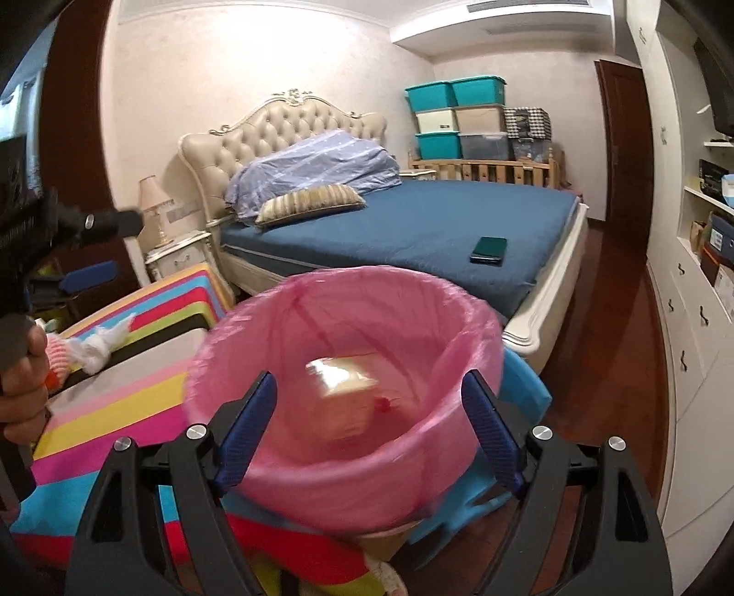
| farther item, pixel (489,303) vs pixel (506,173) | Pixel (506,173). |
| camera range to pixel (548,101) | 2.29 m. |
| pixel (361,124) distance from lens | 2.48 m. |
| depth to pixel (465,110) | 2.47 m. |
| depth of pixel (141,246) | 1.48 m. |
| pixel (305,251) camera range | 1.03 m. |
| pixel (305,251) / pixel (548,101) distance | 3.59 m. |
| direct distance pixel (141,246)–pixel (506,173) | 3.36 m. |
